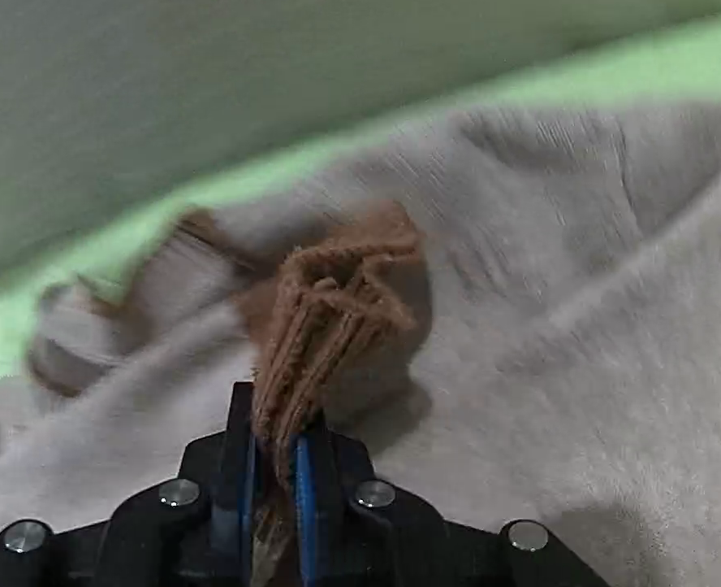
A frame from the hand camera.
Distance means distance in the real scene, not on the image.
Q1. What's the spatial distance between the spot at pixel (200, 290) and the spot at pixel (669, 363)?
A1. 15.1 cm

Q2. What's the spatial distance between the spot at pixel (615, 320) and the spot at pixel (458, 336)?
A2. 4.9 cm

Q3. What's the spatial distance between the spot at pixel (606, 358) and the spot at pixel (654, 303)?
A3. 2.1 cm

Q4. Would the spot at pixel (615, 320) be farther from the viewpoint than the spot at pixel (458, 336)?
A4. no

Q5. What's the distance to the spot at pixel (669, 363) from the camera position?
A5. 11.8 cm

